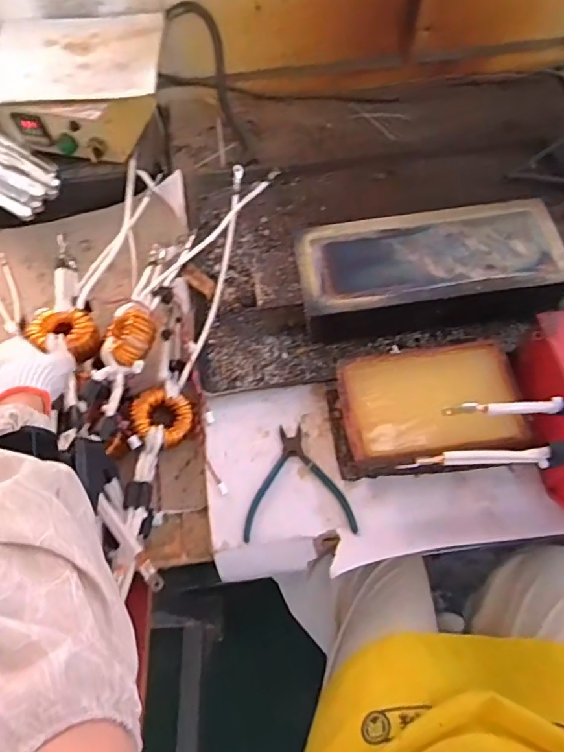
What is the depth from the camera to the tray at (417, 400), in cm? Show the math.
Edges: (332, 423), (518, 387)
Actual span across the view ≈ 22.2 cm
Span in the image = sqrt((518 - 332)^2 + (423 - 387)^2) = 189 px
Focal length ≈ 520 px
Distance from the camera = focal length * actual span / span in the image = 520 * 22.2 / 189 = 61.1 cm
